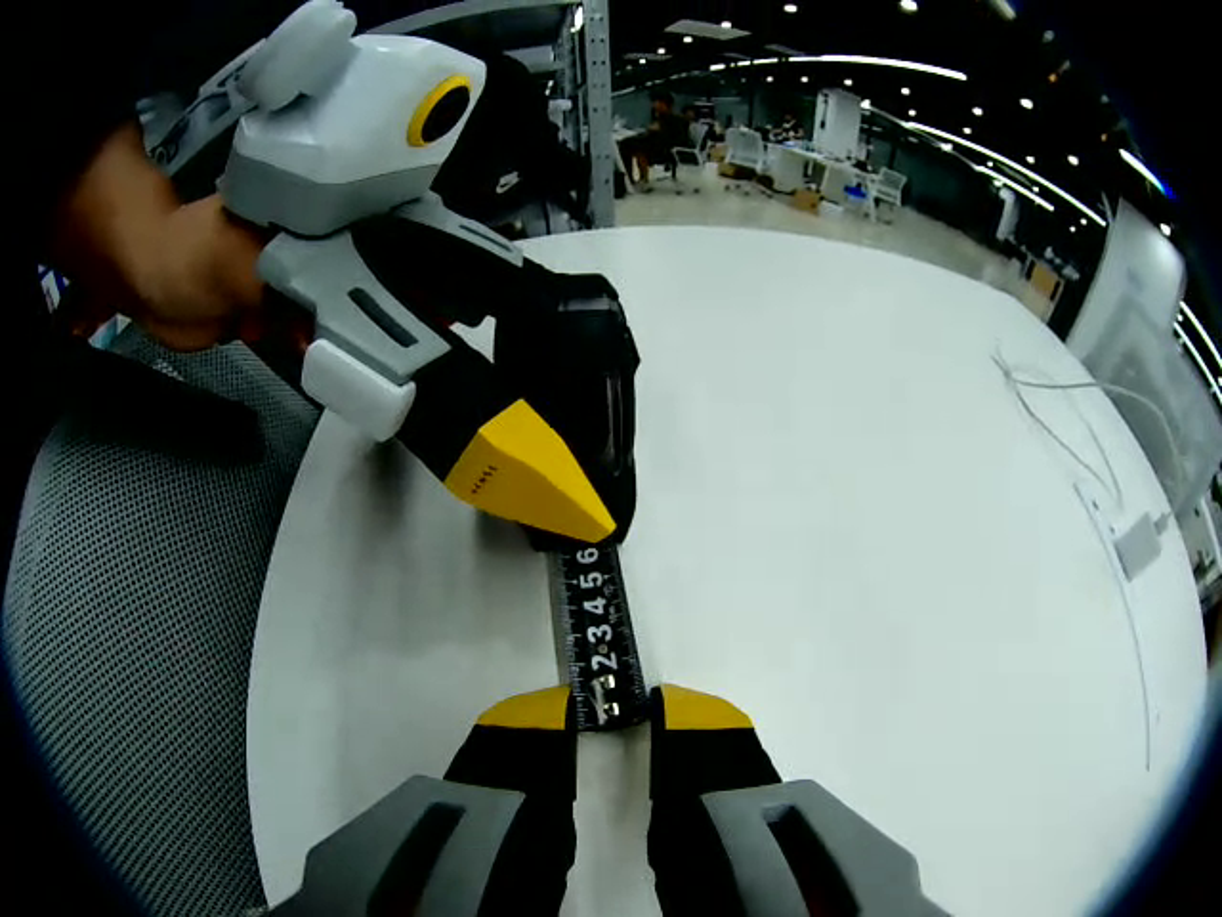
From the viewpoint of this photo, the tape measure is 12.5 cm away.
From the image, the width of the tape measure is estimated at 2.4 cm.
